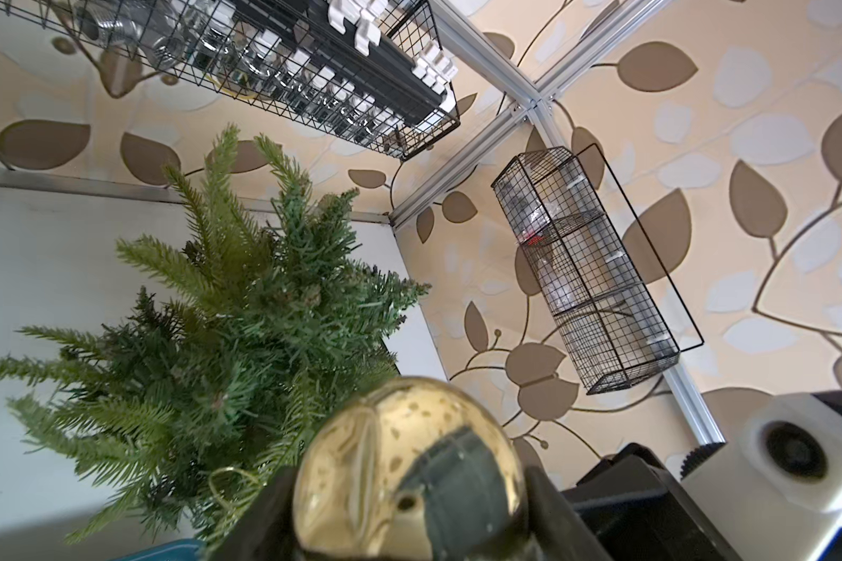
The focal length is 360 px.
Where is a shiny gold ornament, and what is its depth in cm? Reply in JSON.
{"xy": [409, 489], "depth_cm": 6.6}
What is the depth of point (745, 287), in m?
0.52
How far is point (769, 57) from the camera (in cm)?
49.9
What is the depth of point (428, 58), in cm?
31.1
